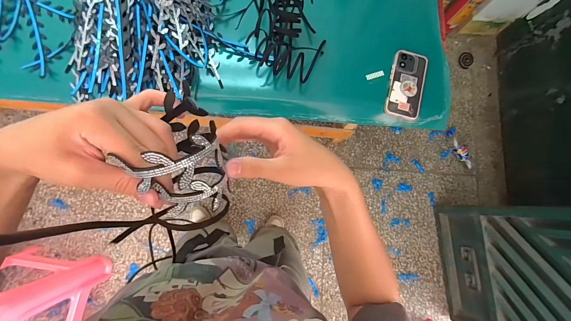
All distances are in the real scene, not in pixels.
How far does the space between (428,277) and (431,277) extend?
13 mm

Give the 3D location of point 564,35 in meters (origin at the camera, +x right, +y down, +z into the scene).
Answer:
(1.193, -0.536, 1.149)

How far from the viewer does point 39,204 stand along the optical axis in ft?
3.959

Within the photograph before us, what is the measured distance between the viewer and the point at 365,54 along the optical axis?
0.665 metres

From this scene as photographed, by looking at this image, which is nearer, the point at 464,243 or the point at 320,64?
the point at 320,64

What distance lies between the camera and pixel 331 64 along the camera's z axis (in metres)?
0.650

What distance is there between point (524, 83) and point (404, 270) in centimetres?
109.5

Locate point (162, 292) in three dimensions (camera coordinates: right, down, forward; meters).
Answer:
(-0.124, 0.133, 0.271)

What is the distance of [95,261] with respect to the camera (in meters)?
1.137

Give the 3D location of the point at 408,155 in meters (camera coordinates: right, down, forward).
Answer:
(0.635, -0.028, 1.387)

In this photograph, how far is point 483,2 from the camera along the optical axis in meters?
1.299

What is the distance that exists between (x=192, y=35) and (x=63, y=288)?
1.008 metres

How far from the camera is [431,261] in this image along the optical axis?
4.267 ft

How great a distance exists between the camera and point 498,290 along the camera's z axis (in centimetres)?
99.8

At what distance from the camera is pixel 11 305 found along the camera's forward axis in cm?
79.4

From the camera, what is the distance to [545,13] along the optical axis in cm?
124.8

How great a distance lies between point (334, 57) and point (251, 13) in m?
0.226

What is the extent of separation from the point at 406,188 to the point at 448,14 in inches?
34.70

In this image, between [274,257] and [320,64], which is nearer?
[274,257]

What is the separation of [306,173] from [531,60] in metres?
1.627

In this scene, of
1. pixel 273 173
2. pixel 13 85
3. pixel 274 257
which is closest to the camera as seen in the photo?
pixel 273 173

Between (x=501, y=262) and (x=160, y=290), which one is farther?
(x=501, y=262)

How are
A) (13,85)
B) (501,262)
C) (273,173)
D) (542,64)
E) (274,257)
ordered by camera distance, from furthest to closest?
(542,64) > (501,262) > (13,85) > (274,257) > (273,173)
